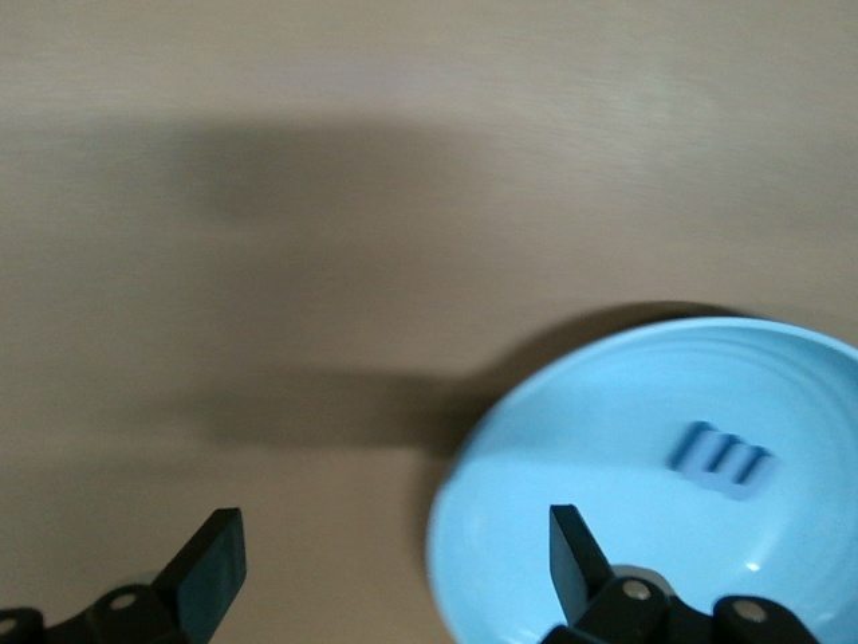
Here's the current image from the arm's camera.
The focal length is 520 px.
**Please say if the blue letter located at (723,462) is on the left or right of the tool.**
From what I can see, right.

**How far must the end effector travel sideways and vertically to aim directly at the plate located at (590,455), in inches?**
Correction is 3.0 inches right and 0.0 inches up.

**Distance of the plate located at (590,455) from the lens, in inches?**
Estimated at 8.3 inches.

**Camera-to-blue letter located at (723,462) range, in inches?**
8.1 inches, roughly.

